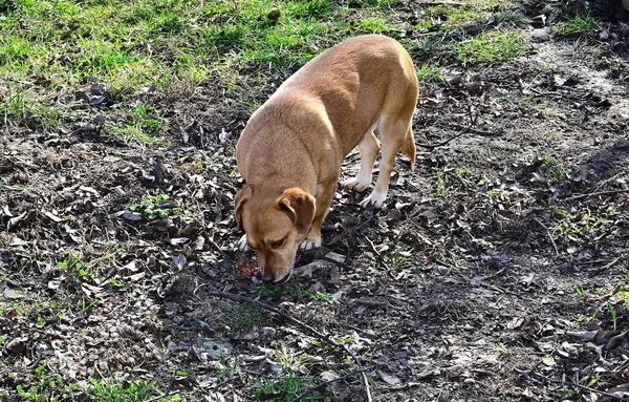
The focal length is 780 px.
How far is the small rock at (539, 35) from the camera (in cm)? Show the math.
Endpoints: (530, 34), (550, 34)
Physical span ≈ 22.7 cm
Span in pixels = 550 − 530 = 20 px
Depth = focal length × physical span ÷ span in pixels = 780 × 22.7 ÷ 20 = 885.3 cm
